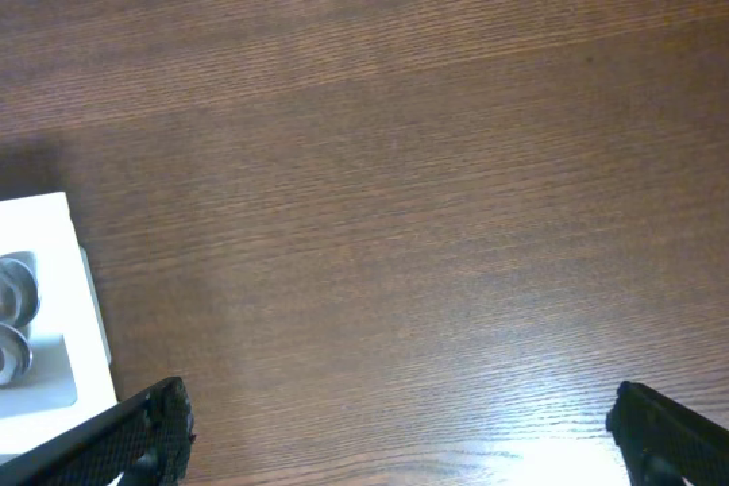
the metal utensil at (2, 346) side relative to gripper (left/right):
Left
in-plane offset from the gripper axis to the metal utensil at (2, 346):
22.9 cm left, 8.6 cm down
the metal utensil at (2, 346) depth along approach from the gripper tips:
12.7 cm
